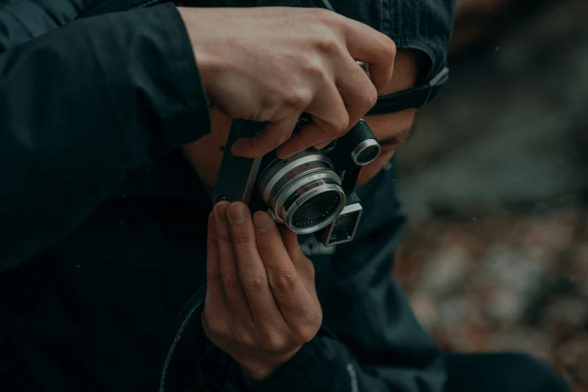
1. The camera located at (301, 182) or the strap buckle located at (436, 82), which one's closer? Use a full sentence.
Between the camera located at (301, 182) and the strap buckle located at (436, 82), the nearer to the camera turns out to be the camera.
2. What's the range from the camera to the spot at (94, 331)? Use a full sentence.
The z-distance from the camera to the spot at (94, 331) is 97.9 cm.
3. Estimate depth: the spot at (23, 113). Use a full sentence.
The spot at (23, 113) lies at roughly 66.0 cm from the camera.
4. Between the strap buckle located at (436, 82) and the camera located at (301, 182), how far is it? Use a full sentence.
The 3D distance between the camera located at (301, 182) and the strap buckle located at (436, 82) comes to 18.9 cm.
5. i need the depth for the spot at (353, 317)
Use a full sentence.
The range from the camera to the spot at (353, 317) is 107.1 cm.
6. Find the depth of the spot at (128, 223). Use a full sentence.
In this image, the depth of the spot at (128, 223) is roughly 93.6 cm.
